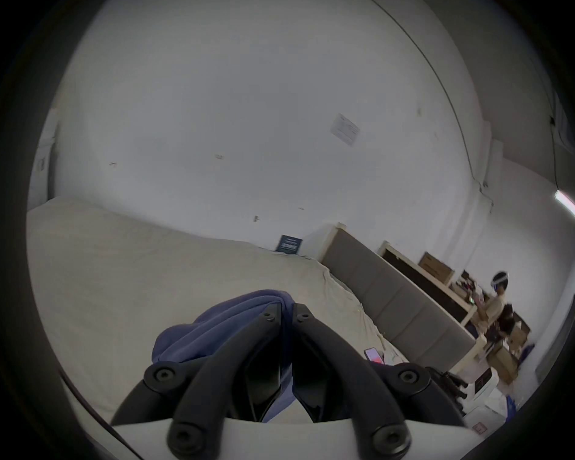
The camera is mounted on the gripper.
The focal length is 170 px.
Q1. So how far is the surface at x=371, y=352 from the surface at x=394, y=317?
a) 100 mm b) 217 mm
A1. b

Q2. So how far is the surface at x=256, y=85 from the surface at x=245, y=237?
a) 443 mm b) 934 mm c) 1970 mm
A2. b

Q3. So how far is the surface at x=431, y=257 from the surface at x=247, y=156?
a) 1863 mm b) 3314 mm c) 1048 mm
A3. b

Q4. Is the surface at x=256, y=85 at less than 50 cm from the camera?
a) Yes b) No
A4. b

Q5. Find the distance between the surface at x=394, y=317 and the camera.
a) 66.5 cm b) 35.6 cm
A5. a

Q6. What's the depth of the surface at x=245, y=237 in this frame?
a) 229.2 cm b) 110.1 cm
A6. b

